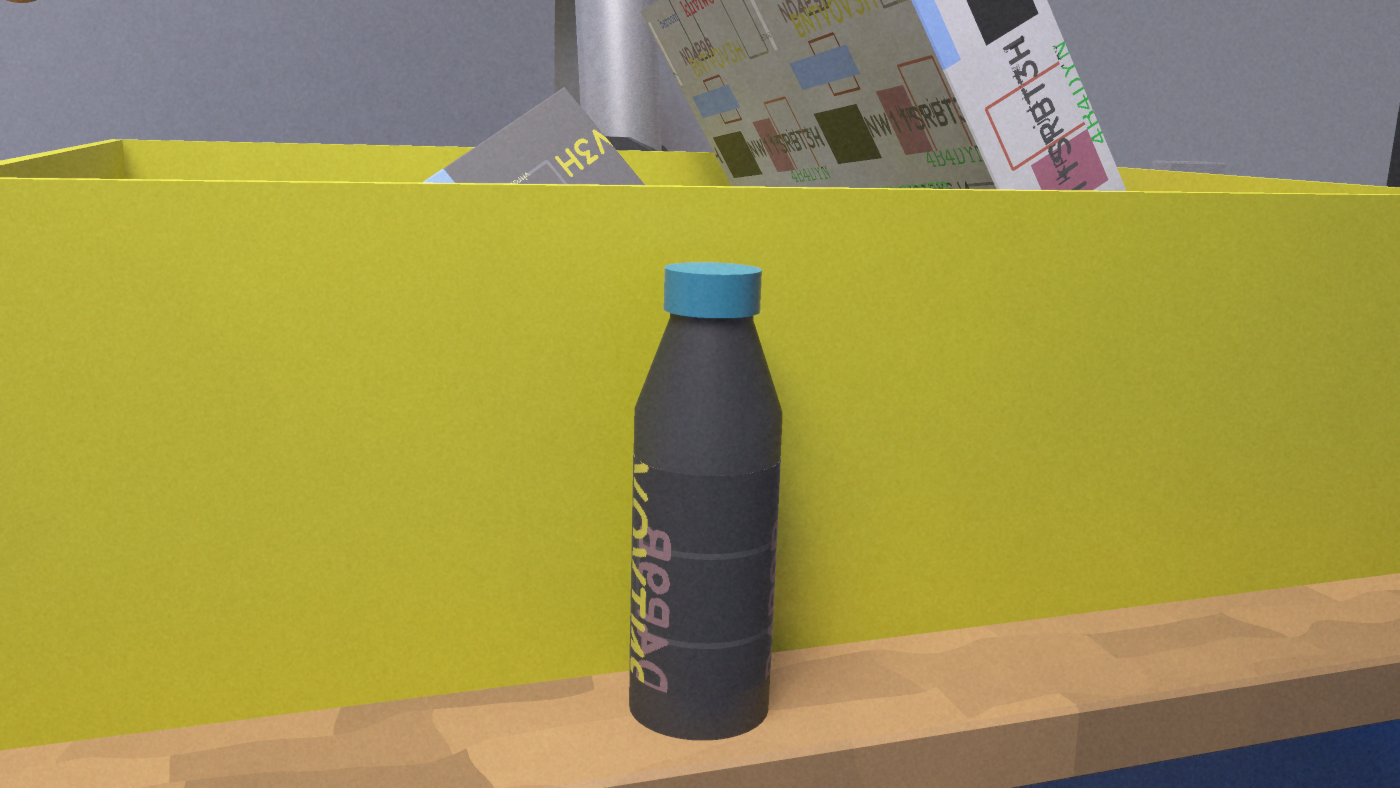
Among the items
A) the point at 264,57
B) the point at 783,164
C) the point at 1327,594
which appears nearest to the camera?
the point at 1327,594

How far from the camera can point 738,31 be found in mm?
599

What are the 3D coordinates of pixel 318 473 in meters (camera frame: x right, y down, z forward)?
(-0.119, 0.025, 0.367)

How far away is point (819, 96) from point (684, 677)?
0.309 meters

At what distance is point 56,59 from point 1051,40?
3.457 meters

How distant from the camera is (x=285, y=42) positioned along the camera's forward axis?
4.012m

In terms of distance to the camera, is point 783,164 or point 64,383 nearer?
point 64,383

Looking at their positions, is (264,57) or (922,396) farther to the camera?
(264,57)

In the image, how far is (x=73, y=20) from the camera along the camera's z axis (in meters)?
3.277

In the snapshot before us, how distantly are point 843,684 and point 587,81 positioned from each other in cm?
58.6

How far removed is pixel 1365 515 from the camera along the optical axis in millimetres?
520

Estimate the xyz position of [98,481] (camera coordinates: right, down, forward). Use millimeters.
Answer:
(-177, 26, 346)

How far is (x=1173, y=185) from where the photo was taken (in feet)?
2.298

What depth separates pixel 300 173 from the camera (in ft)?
2.339

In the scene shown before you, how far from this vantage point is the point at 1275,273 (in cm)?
47.3

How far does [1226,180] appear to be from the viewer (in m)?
0.661

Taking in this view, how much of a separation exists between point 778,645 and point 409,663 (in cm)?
13.4

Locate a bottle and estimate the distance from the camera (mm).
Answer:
(705, 512), 355 mm
